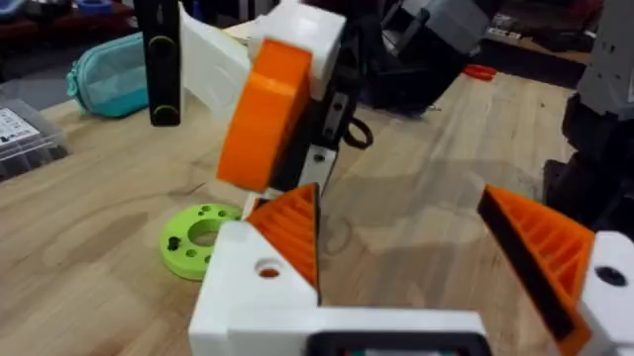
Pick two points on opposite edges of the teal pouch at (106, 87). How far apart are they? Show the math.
Physical size ≈ 10.6 cm
Edge pixels: (103, 43), (109, 116)
Size in the image = √((109 − 103)² + (116 − 43)²) = 73 px
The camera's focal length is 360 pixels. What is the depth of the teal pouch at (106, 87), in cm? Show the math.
Distance from the camera = focal length × physical size ÷ size in the image = 360 × 10.6 ÷ 73 = 52.3 cm
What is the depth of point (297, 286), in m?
0.104
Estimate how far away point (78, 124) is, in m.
0.528
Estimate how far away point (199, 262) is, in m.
0.326
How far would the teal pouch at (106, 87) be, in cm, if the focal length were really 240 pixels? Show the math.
Distance from the camera = focal length × physical size ÷ size in the image = 240 × 10.6 ÷ 73 = 34.8 cm
